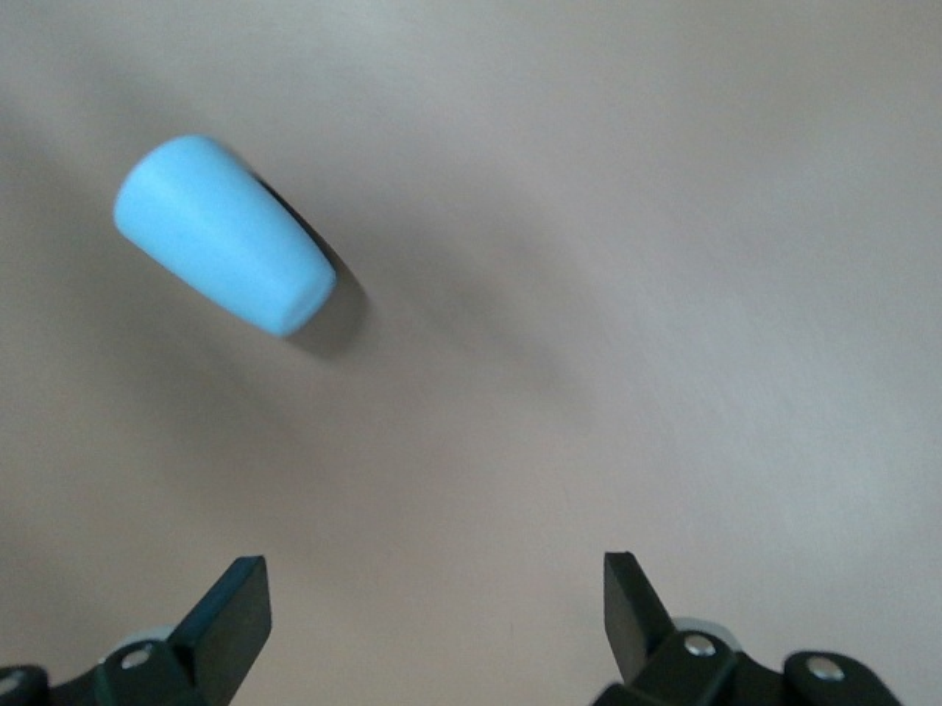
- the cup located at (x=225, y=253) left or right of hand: left
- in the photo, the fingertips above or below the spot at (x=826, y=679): above
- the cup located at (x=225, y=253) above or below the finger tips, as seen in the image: above
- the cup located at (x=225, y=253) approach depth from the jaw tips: 0.15 m
